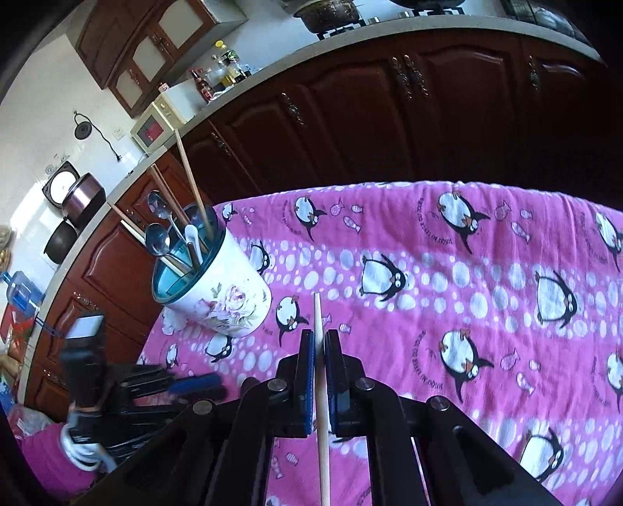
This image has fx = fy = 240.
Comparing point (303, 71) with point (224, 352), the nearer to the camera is point (224, 352).
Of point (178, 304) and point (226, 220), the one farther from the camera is point (226, 220).
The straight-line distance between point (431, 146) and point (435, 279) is 68.4 cm.
